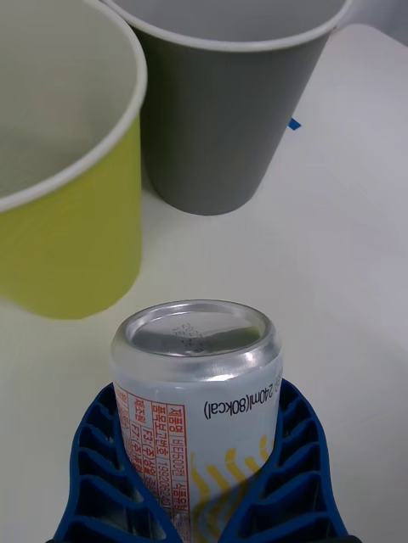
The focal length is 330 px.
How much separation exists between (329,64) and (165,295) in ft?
1.679

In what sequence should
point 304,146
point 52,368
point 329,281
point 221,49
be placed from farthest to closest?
point 304,146 → point 329,281 → point 52,368 → point 221,49

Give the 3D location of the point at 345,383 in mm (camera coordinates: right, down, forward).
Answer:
(148, 114, 345)

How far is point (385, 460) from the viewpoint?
0.309 m

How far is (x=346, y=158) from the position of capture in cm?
49.7

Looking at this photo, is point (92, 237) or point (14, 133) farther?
point (14, 133)

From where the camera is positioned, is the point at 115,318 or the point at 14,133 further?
the point at 115,318

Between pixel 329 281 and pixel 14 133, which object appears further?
pixel 329 281

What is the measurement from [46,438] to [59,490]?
47 mm

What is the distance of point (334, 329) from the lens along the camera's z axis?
375mm

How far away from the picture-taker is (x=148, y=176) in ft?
1.514

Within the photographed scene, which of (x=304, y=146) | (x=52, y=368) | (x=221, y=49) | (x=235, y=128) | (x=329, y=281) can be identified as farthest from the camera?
(x=304, y=146)

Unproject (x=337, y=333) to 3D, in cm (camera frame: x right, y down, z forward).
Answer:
(15.1, 6.7, 37.3)

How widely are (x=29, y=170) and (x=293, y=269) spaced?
1.035ft

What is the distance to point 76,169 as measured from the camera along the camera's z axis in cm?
17.1

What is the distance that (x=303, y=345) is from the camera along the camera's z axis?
367mm

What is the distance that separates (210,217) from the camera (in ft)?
1.449

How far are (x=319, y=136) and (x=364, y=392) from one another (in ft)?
1.241

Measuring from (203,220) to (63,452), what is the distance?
302 mm

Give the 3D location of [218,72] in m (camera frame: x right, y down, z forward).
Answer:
(0.011, -0.143, 0.235)

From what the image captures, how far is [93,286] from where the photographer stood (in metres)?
0.305

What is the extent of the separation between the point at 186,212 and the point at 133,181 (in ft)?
0.639

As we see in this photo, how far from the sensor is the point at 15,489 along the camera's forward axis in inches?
11.71
